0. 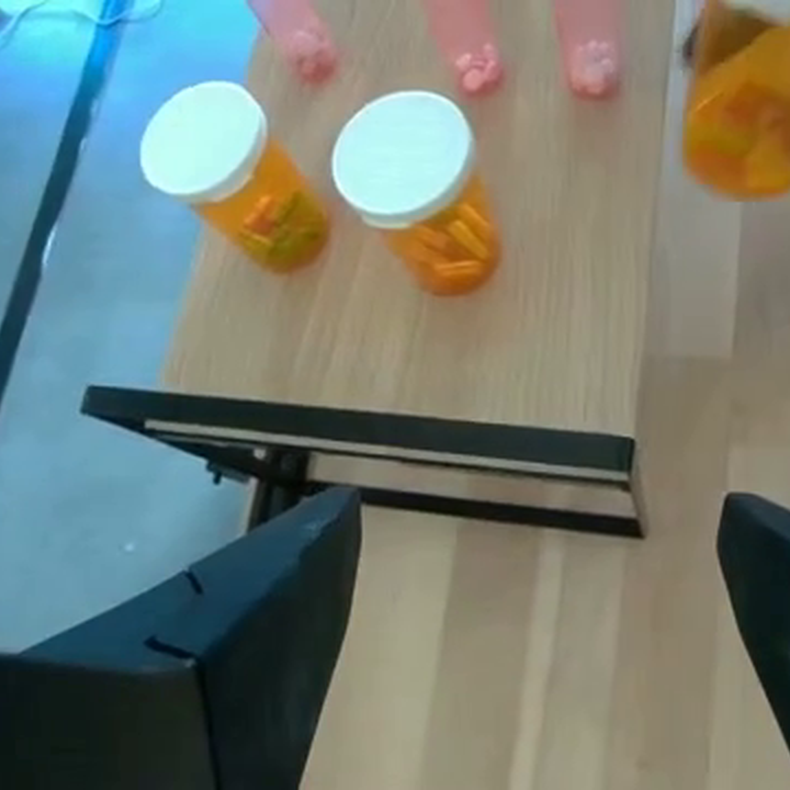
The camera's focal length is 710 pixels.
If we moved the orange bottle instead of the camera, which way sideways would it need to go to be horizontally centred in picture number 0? left
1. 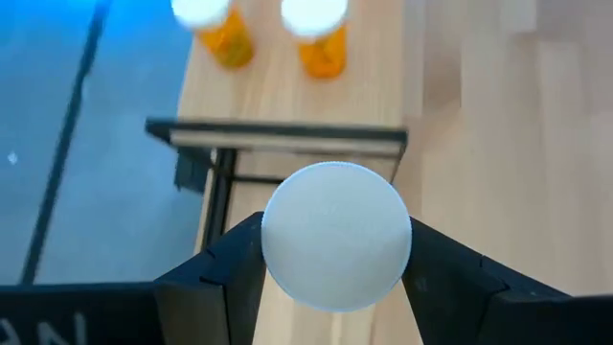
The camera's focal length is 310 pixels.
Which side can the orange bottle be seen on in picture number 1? left
